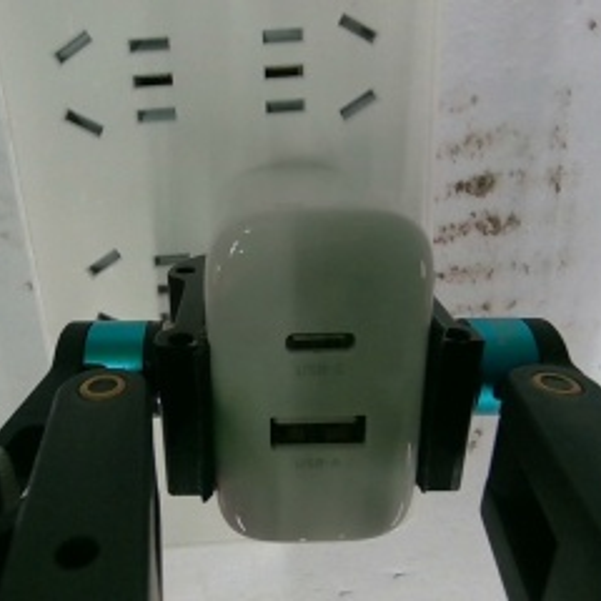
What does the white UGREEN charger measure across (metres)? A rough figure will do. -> 0.03 meters
